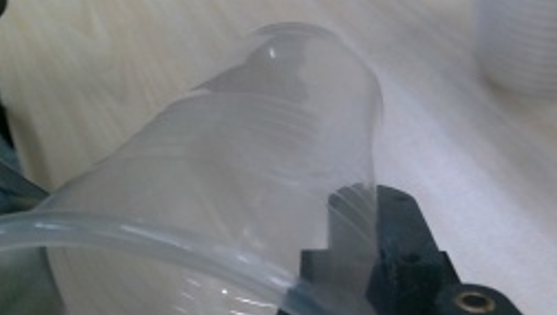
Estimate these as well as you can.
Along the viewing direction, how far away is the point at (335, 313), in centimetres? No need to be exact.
Estimated at 7 cm.
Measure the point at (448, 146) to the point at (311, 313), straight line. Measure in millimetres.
The distance is about 151 mm.
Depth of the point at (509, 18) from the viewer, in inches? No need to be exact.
The camera is 7 in from the point at (509, 18).
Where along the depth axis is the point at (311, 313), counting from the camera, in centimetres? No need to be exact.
Roughly 7 cm.
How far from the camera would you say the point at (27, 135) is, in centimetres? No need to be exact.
I'd say 30 cm.
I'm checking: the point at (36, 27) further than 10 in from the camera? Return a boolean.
true
